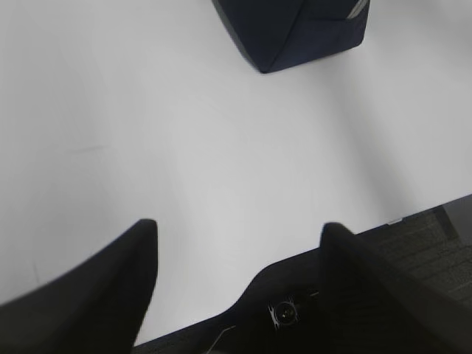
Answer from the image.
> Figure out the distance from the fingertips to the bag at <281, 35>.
approximately 32.2 centimeters
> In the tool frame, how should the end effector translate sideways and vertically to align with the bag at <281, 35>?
4.4 centimeters right; 6.2 centimeters up
